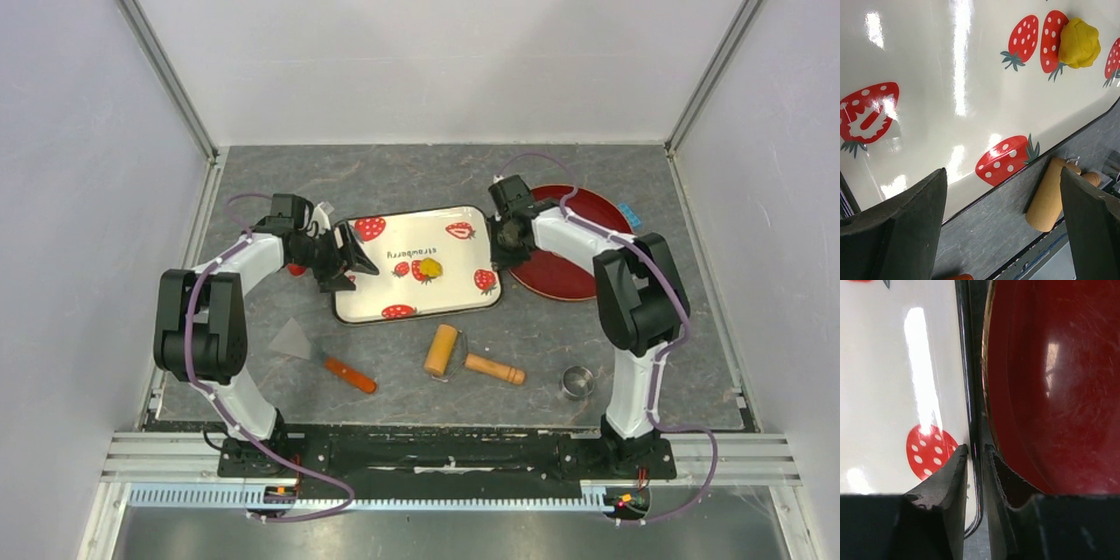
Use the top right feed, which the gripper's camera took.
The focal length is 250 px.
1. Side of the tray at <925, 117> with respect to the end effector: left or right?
left
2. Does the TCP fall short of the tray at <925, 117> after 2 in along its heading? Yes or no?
no
